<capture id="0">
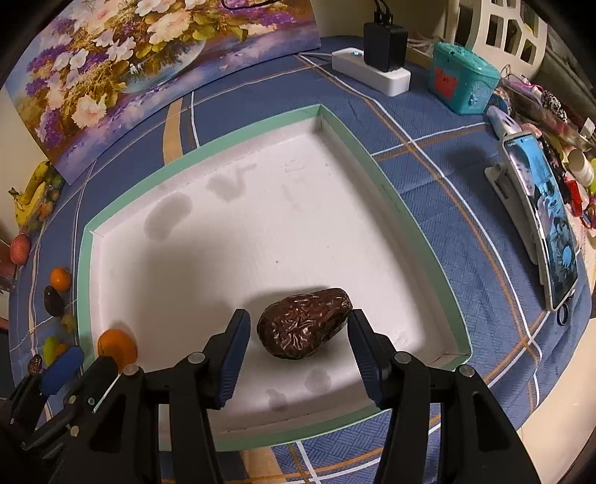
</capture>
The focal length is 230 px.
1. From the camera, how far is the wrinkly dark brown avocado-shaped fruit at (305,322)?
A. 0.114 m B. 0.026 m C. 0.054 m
A
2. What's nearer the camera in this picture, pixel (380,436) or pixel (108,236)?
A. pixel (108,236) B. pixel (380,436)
B
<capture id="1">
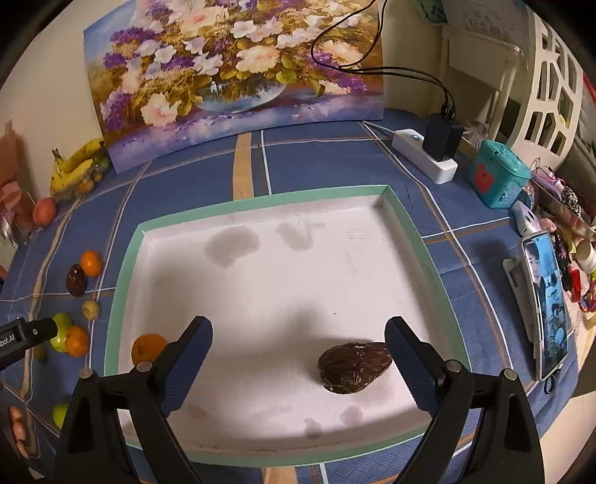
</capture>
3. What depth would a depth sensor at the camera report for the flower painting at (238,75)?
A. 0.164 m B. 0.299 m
B
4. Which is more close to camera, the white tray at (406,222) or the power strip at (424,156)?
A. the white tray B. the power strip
A
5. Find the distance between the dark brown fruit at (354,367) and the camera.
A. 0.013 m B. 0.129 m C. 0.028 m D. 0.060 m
B
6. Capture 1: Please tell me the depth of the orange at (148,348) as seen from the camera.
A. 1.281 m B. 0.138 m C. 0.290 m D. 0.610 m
B
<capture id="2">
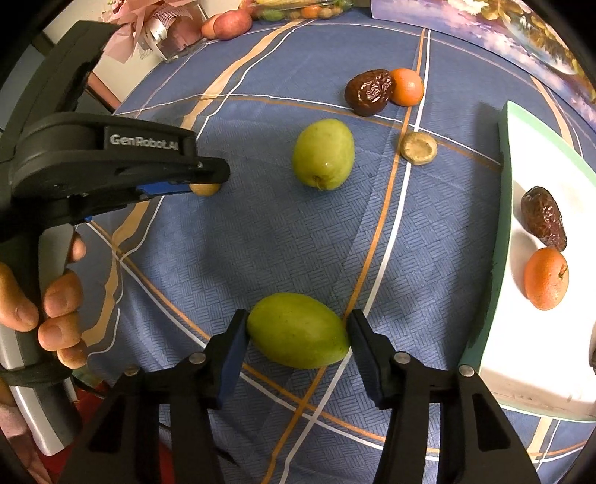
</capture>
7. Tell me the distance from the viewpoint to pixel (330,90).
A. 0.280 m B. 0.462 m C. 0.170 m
C
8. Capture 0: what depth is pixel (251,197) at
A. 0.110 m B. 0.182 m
B
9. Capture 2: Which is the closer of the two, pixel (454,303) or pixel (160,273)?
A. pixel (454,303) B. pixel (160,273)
A
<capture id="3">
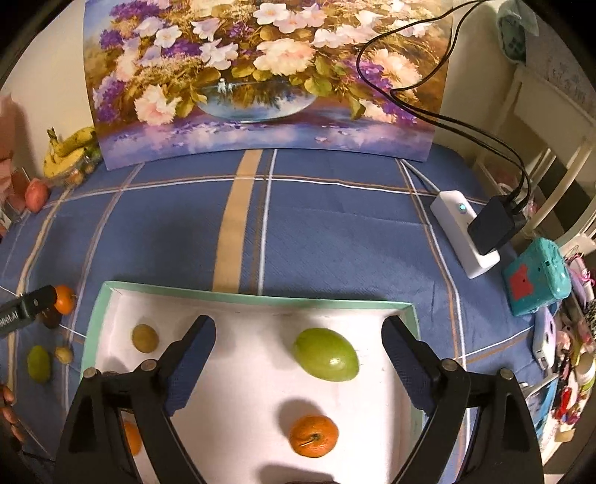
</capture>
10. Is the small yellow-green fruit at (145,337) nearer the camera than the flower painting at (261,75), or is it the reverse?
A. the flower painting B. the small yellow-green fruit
B
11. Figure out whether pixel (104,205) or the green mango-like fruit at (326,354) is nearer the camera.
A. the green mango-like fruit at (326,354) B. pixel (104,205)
A
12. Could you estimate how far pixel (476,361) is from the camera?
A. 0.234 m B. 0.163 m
B
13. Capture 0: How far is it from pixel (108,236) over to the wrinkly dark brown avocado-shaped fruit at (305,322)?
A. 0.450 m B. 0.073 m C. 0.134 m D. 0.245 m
D
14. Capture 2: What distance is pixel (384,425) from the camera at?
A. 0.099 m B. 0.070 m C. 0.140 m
A
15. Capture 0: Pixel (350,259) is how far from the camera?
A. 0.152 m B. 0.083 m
A
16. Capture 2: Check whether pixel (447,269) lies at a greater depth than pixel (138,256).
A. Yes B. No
B
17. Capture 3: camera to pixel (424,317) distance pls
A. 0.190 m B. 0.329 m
A
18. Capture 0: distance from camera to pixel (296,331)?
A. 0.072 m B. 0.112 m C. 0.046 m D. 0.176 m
B
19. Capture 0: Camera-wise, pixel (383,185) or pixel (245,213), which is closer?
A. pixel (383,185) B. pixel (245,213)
A
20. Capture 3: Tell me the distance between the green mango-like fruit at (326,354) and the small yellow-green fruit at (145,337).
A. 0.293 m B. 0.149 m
B
